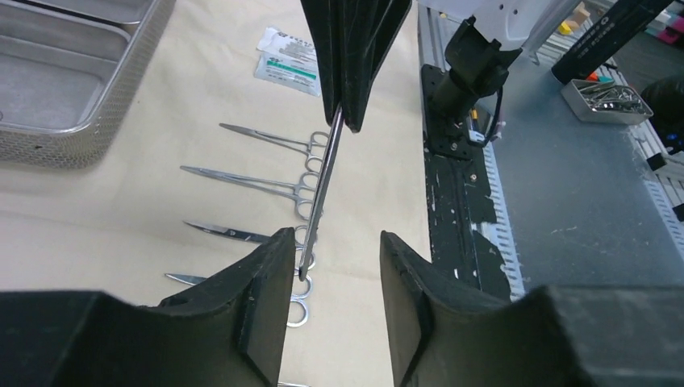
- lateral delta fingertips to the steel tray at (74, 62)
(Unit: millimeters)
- From here, 302 mm to the left.
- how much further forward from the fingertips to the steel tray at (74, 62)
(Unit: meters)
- 0.287 m or so.
